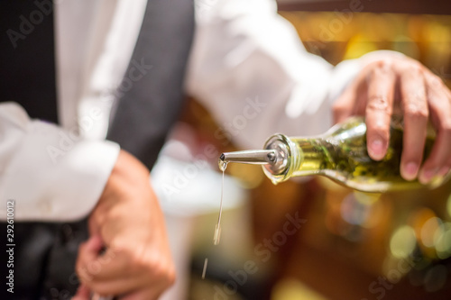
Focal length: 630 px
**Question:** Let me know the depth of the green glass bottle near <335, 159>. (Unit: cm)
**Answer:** around 44.4 centimeters

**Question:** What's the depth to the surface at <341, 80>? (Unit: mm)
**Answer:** around 585 millimeters

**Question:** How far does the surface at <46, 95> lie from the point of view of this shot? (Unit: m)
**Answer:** around 0.563 meters

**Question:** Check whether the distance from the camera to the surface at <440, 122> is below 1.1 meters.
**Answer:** yep

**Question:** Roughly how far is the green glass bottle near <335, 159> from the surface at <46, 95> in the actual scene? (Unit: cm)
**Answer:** around 27.2 centimeters

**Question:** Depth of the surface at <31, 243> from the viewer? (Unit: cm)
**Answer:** around 51.5 centimeters

